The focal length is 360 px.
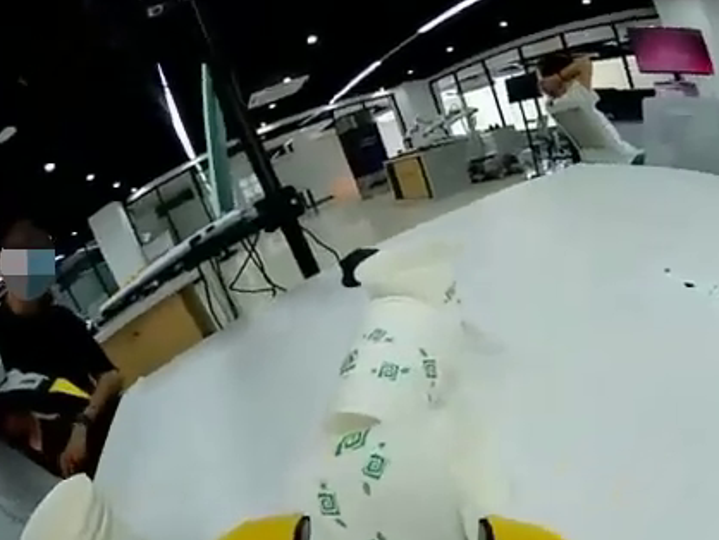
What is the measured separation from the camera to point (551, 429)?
0.169 meters

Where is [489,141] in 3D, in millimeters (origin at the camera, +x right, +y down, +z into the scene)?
(1799, -1930, 4797)

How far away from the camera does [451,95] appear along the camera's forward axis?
215.12 inches

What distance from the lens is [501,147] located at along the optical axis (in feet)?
15.548

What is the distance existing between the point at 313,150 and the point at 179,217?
2667 millimetres

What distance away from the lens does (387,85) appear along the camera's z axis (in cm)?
558.2

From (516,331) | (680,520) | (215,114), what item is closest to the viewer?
(680,520)

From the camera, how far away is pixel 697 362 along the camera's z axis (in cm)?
15.6

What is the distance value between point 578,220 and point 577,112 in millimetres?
1503

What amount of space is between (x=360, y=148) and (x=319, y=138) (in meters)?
0.680

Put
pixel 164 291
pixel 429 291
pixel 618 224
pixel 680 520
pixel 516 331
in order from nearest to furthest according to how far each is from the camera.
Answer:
pixel 680 520, pixel 429 291, pixel 516 331, pixel 618 224, pixel 164 291

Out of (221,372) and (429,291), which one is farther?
(221,372)

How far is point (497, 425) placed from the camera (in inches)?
7.43

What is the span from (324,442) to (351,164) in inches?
224.34

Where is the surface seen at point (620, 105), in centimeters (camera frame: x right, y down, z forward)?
(292.1, -215.4, 315.3)

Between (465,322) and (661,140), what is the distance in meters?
0.812

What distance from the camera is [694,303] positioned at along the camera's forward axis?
205mm

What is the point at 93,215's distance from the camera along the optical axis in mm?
5160

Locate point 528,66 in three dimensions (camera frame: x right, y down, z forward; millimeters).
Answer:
(2348, -3187, 4360)

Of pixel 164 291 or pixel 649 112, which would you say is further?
pixel 164 291

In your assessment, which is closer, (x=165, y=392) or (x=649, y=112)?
(x=165, y=392)

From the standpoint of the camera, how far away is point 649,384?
162 millimetres

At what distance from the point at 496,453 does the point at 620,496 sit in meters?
0.075
